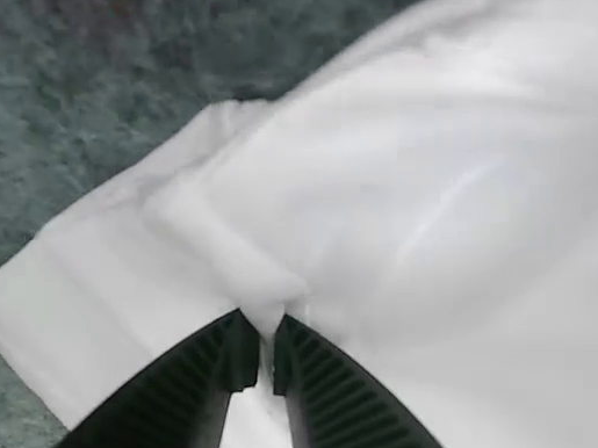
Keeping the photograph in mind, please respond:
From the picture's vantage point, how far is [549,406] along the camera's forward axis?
136mm

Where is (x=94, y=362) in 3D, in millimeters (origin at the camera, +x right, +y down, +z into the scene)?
(-57, 39, 146)

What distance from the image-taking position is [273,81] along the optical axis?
0.095 m

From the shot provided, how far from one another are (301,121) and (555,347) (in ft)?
0.267

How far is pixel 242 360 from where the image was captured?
0.382ft

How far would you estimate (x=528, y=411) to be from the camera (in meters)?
0.138

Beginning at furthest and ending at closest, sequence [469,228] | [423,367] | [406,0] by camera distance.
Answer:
1. [423,367]
2. [469,228]
3. [406,0]

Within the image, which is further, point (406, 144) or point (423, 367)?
point (423, 367)

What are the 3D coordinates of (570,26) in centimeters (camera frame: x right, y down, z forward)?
(4.3, -3.1, 8.4)

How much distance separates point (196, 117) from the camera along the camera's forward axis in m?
0.101

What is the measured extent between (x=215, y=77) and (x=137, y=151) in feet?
0.079

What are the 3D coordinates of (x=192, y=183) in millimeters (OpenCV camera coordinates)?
(-22, -8, 109)

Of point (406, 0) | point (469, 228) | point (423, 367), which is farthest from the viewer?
point (423, 367)

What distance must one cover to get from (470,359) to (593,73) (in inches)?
2.85

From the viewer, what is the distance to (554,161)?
0.098 m

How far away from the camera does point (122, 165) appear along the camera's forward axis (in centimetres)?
10.9

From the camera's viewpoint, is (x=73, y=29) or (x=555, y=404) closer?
(x=73, y=29)

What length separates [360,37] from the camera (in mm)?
89

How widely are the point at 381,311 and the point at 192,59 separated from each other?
70mm

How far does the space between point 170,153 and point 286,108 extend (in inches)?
1.02

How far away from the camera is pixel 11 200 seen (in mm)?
118

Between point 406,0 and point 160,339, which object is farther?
point 160,339
